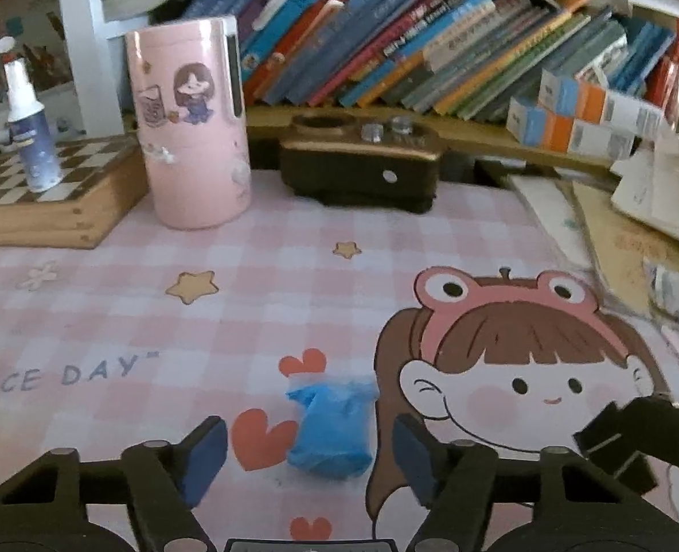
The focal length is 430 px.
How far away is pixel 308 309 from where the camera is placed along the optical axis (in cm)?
25.4

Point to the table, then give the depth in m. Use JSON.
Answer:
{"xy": [253, 280], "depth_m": 0.275}

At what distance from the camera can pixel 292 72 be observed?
0.432 m

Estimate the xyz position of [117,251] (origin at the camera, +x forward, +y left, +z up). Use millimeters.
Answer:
(300, 171, 22)

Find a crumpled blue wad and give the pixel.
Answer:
(330, 428)

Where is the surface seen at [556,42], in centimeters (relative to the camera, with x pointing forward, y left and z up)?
(37.8, -24.0, 26.2)

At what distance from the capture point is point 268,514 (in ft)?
0.508

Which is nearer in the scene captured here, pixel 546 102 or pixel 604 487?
pixel 604 487

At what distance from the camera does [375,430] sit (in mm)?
190

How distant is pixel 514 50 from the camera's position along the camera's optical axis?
0.389 meters

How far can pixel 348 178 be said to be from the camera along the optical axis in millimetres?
337

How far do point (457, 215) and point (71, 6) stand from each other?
0.424 meters

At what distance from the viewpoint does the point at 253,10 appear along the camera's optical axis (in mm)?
391

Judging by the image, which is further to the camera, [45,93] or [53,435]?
[45,93]

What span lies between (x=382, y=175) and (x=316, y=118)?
86mm

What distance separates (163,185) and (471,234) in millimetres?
240

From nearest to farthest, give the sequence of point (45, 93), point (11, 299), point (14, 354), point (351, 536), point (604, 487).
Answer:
point (604, 487), point (351, 536), point (14, 354), point (11, 299), point (45, 93)

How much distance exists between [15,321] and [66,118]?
0.417 m

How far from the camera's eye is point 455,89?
42.9cm
